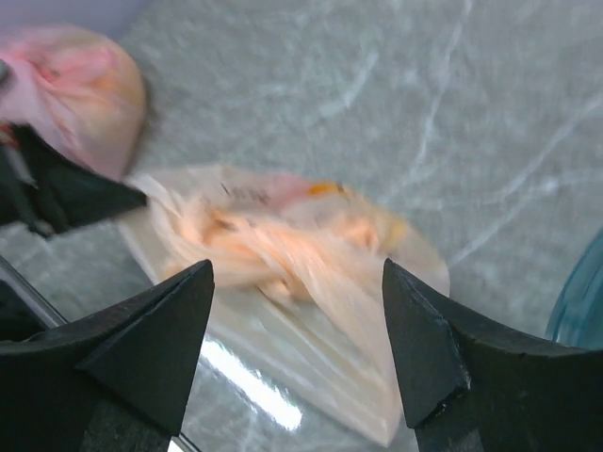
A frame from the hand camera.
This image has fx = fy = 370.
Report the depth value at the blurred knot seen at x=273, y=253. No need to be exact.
10 inches

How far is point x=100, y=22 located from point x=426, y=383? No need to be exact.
31 inches

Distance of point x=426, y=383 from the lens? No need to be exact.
4 inches

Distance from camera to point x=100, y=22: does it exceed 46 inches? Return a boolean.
False

